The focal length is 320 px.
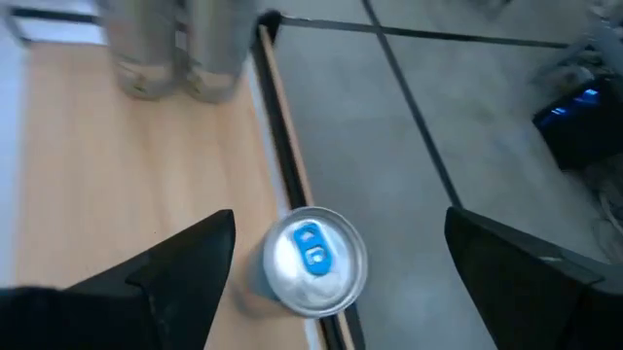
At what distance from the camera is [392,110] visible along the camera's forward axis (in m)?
1.840

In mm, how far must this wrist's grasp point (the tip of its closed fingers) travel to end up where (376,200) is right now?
1470

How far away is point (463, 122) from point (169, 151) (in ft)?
6.828

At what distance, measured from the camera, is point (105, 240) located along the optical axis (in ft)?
0.781

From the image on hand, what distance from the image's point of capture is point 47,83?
0.888 ft

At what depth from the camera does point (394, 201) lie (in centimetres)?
157.9

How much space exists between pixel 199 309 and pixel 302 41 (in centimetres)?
191.7

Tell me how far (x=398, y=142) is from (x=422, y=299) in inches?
31.97

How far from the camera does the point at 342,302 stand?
172mm

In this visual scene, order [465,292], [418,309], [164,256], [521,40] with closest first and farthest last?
[164,256] < [418,309] < [465,292] < [521,40]

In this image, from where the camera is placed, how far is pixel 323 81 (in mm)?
1749

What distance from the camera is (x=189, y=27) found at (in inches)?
9.51

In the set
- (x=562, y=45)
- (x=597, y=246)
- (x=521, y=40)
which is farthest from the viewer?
(x=562, y=45)

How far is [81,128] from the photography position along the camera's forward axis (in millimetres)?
265

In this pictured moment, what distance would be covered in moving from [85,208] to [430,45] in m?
2.455

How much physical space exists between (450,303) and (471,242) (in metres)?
1.594

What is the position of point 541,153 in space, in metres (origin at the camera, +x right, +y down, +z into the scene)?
(1.603, -0.143, 2.178)

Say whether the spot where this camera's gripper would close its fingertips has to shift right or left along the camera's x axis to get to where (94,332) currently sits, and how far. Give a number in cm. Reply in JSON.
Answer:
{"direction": "left", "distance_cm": 4.2}

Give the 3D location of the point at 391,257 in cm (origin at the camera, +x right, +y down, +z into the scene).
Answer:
(37.0, 38.2, 144.6)

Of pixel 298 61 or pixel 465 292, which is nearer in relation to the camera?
pixel 465 292

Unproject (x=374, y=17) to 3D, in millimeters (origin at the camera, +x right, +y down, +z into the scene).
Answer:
(435, -1077, 2163)

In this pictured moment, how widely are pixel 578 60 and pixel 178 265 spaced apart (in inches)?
136.35

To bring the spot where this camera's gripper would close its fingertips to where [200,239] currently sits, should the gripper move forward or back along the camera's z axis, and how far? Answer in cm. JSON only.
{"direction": "back", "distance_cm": 2.9}

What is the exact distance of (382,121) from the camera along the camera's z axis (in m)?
1.774

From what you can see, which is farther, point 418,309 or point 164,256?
point 418,309

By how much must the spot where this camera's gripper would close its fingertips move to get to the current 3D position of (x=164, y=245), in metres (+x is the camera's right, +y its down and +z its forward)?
(-0.046, -0.001, -0.033)

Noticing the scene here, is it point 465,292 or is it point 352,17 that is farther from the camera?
point 352,17
